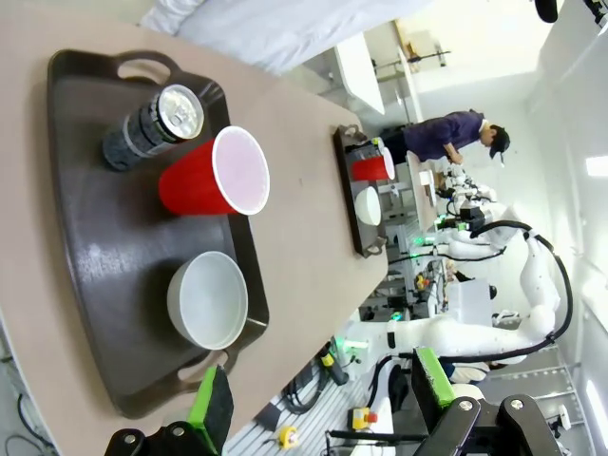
Operator: Along the camera's optical axis, how much farther is point <269, 159> than point <16, 141>, in mm? Digits only.
Robot: 403
Operator: Point <109, 339> and point <37, 273>: distance, in mm? Digits only.
Robot: 101
Operator: Please report the distance between the lens and point <109, 339>. Report lengths in mm. Digits only.
Robot: 300
Operator: I want to know how far point <37, 273> is from the camera. Report lengths in mm. Digits only.
Robot: 243
Operator: Can you tell how far point <432, 281> is from the camera, in mm? Digits only.
Robot: 3020
Operator: What's the distance between point <503, 380> and point <16, 141>, in mm? Digits only.
Robot: 4874
